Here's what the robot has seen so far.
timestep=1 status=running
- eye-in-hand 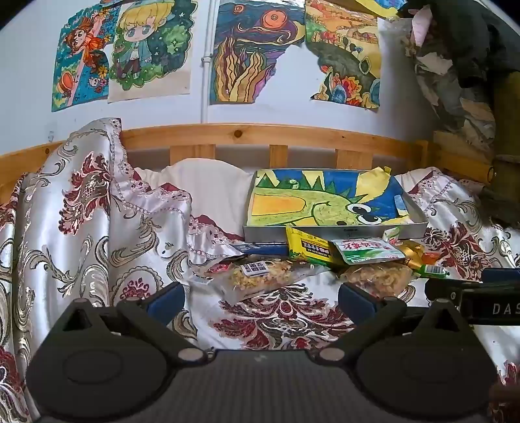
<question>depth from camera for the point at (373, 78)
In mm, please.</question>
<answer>596 millimeters.</answer>
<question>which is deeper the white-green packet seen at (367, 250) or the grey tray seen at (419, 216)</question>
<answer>The grey tray.</answer>
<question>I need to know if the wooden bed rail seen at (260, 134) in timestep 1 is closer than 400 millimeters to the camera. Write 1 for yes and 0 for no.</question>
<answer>0</answer>
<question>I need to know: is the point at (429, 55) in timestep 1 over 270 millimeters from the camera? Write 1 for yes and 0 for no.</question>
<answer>1</answer>
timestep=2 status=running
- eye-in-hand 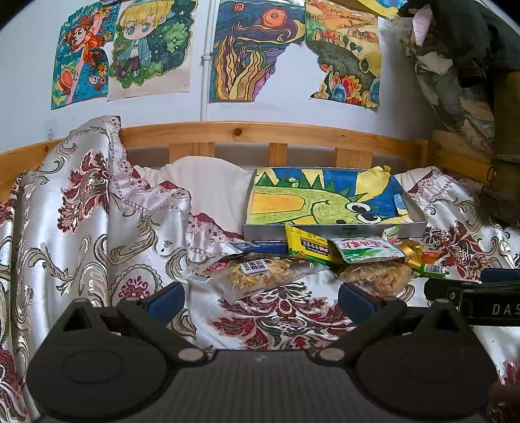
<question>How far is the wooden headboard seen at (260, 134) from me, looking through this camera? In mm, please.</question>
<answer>574 millimeters.</answer>
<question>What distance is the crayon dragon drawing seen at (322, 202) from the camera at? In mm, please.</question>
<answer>515 millimeters.</answer>
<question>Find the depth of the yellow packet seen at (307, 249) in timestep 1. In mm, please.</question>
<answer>333 millimeters.</answer>
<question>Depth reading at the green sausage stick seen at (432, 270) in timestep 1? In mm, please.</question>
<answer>273 millimeters.</answer>
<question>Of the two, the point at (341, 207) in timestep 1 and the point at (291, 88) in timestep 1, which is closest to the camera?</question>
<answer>The point at (341, 207) in timestep 1.</answer>
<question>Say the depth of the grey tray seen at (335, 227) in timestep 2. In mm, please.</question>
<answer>390 millimeters.</answer>
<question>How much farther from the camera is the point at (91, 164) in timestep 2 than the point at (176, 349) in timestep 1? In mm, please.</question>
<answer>242 millimeters.</answer>
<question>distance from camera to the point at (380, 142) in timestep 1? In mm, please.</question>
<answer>615 millimeters.</answer>
